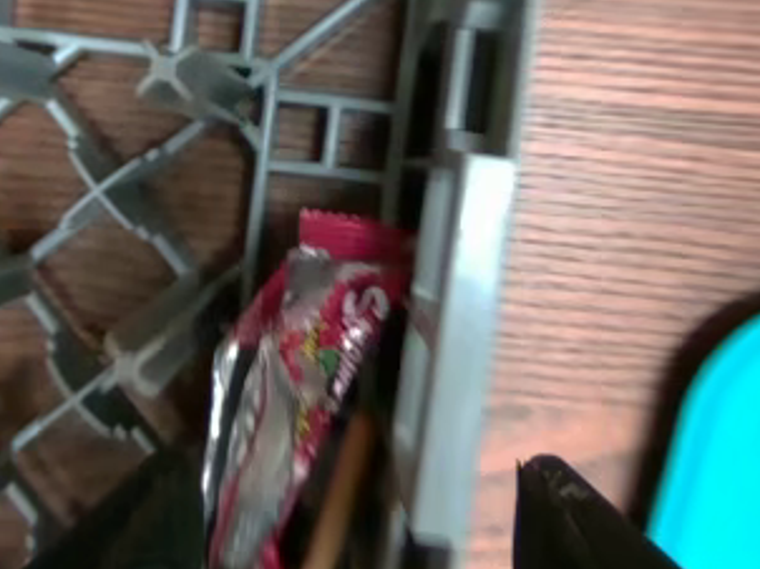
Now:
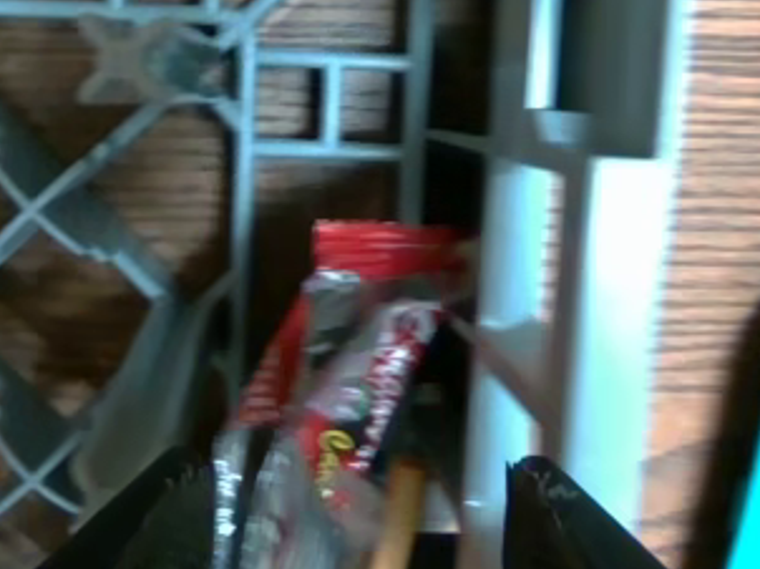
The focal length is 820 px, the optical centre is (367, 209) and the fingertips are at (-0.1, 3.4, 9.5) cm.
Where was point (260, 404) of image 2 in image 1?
[249, 329]
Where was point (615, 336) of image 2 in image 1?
[472, 289]
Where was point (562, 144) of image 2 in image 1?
[458, 151]
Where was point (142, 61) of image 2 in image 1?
[188, 75]
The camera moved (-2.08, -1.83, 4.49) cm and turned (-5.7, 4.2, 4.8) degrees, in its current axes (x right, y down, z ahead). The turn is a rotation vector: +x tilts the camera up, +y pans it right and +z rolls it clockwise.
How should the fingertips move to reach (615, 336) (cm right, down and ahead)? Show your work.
Match in image 1: (472, 289)
Lens distortion: small
With the camera's turn undone = (472, 289) rotated by (5.7, -4.2, -4.8) degrees = (414, 201)
Parallax in x = 414 - 615 = -201 px
Pixels from centre = 414 - 367 = 47 px
Depth = (focal length × move right - pixels from centre × move ahead) / parallax = (820 × (-2.08) - 47 × 4.49) / (-201) = (-1705.6 - 211.03) / (-201) = -1916.63 / (-201) = 9.5 cm
Right of the camera = (x - centre x) × depth / focal length = (615 - 367) × 9.5 / 820 = 2.9 cm
Down from the camera = (y - centre y) × depth / focal length = (336 - 209) × 9.5 / 820 = 1.5 cm
Offset = (right, down, depth) - fingertips = (2.9, 1.5, 9.5) - (-0.1, 3.4, 9.5) = (3.0, -1.9, 0.0) cm
Between the fingers? maybe
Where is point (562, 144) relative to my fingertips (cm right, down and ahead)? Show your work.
Match in image 1: (458, 151)
Lens distortion: small
With the camera's turn undone = (458, 151) rotated by (5.7, -4.2, -4.8) degrees = (390, 64)
Parallax in x = 390 - 562 = -172 px
Pixels from centre = 390 - 367 = 23 px
Depth = (focal length × move right - pixels from centre × move ahead) / parallax = (820 × (-2.08) - 23 × 4.49) / (-172) = (-1705.6 - 103.27) / (-172) = -1808.87 / (-172) = 10.5 cm
Right of the camera = (x - centre x) × depth / focal length = (562 - 367) × 10.5 / 820 = 2.5 cm
Down from the camera = (y - centre y) × depth / focal length = (144 - 209) × 10.5 / 820 = -0.8 cm
Offset = (right, down, depth) - fingertips = (2.5, -0.8, 10.5) - (-0.1, 3.4, 9.5) = (2.6, -4.2, 1.0) cm
Between the fingers? no
